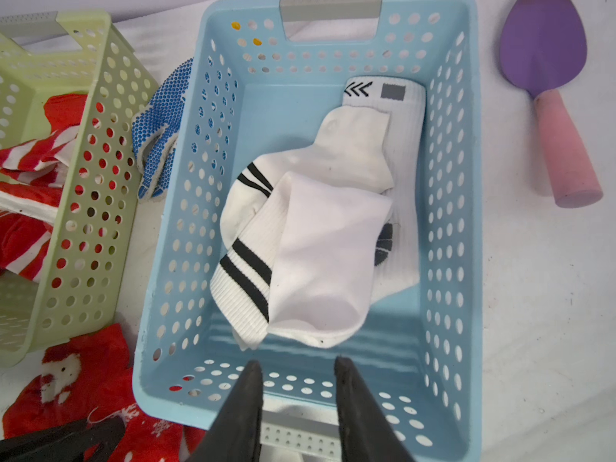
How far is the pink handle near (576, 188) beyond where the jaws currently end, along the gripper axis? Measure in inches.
4.8
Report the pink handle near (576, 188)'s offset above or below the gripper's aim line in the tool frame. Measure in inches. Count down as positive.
-1.0
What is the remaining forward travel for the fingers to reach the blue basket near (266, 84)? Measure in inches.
10.1
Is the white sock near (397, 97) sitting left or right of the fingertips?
right
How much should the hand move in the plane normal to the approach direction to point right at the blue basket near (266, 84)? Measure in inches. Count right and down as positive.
(-1.4, -3.6)
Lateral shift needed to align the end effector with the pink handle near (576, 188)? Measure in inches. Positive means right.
8.1
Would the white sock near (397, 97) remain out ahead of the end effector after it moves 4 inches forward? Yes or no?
Yes.
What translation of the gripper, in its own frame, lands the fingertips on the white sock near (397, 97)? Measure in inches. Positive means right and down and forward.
(3.7, -3.1, 8.3)
